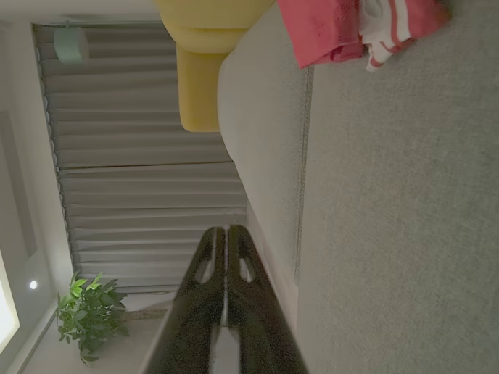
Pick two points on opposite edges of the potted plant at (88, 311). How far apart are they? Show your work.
Real span ≈ 58.6 cm
Edge pixels: (70, 287), (109, 338)
Span in the image = √((109 - 70)² + (338 - 287)²) = 64 px
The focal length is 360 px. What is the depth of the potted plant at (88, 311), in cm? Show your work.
Depth = focal length × real span / span in the image = 360 × 58.6 / 64 = 329.6 cm
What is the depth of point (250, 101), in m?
0.939
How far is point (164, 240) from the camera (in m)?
3.898
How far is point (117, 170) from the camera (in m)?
3.629
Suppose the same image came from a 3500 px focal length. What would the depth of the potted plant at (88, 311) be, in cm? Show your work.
Depth = focal length × real span / span in the image = 3500 × 58.6 / 64 = 3204.7 cm
